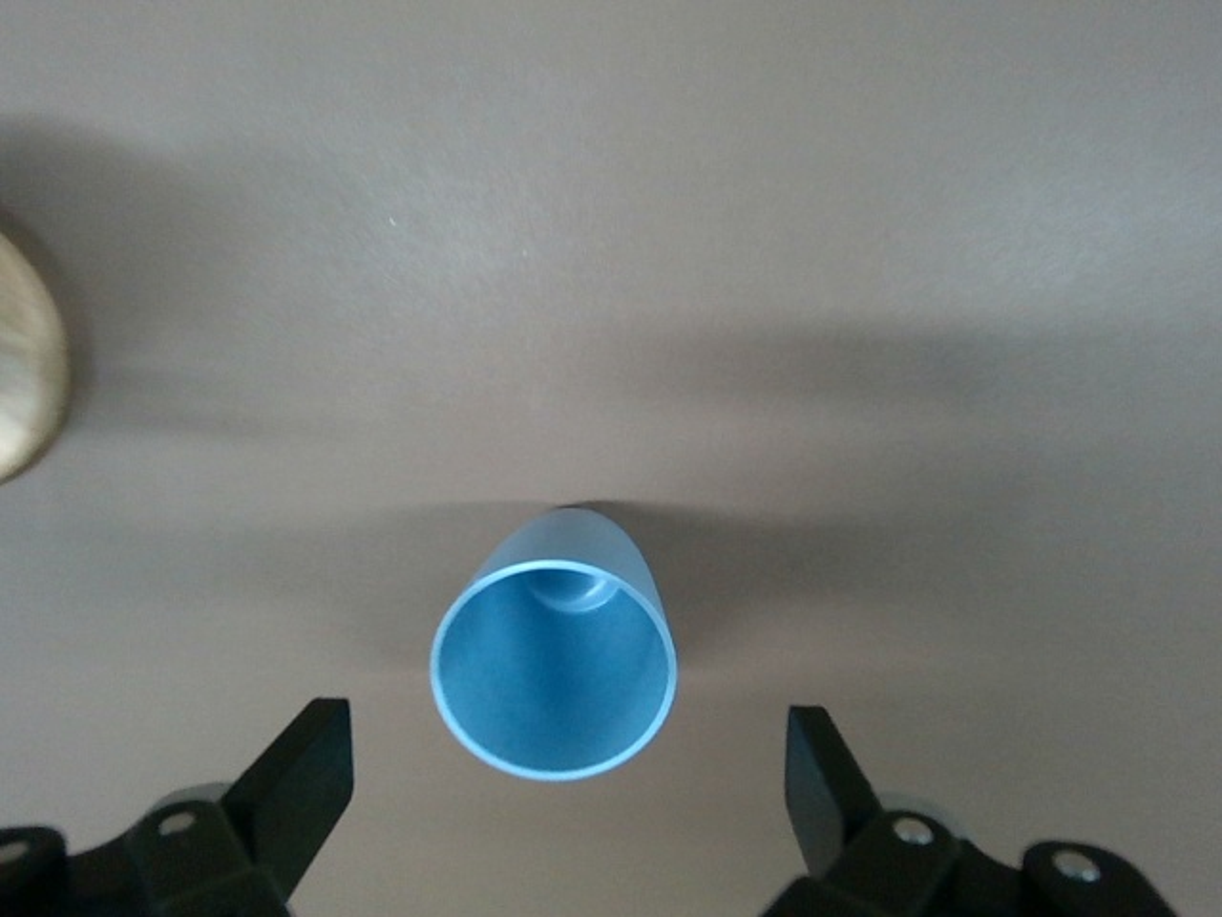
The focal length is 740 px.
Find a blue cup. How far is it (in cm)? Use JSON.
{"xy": [554, 669], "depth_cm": 30.3}
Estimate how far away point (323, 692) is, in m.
0.356
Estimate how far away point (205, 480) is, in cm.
33.1
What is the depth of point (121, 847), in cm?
10.3
